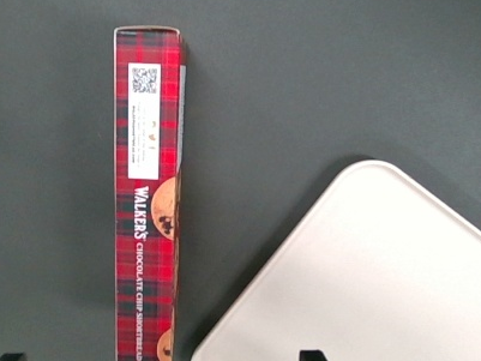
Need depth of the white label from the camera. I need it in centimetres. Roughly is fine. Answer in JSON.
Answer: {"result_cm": 29}
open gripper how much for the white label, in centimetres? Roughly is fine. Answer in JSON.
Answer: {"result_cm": 2}
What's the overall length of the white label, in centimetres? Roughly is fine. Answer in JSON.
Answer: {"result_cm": 7}
